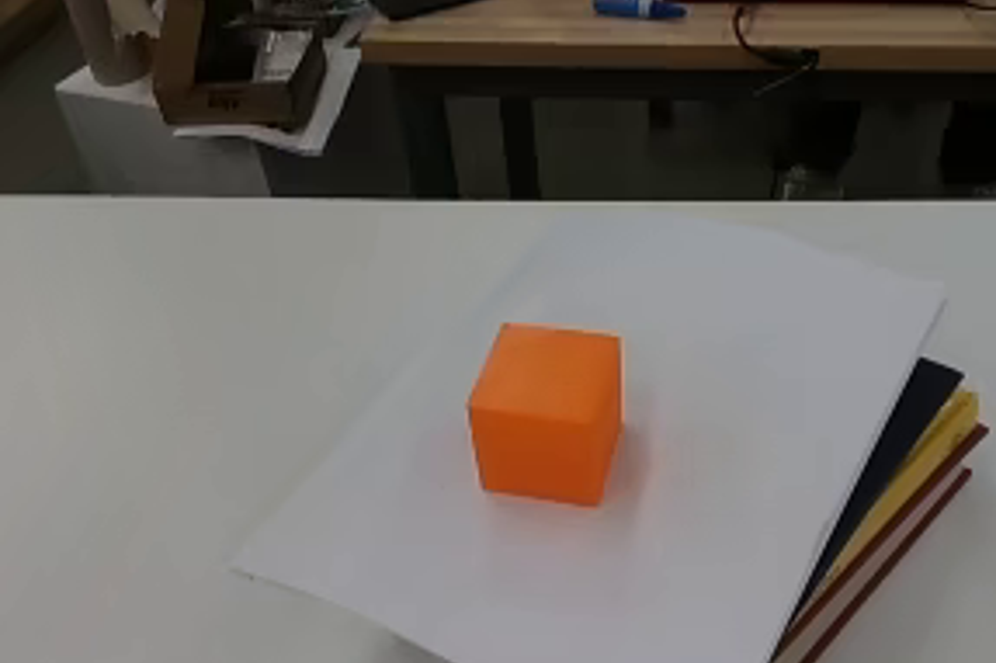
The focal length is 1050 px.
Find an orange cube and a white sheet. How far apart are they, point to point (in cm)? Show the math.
Orange cube: pixel (546, 411), depth ≈ 39.5 cm
White sheet: pixel (695, 512), depth ≈ 41.9 cm
Offset in the image plane ≈ 7.1 cm
Depth offset = 41.9 - 39.5 = 2.4 cm
Total distance = √(offset in the image plane² + depth offset²) = √(7.1² + 2.4²) = 7.5 cm
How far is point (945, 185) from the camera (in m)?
2.036
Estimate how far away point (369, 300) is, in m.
0.699
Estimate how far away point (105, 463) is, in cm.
60.8
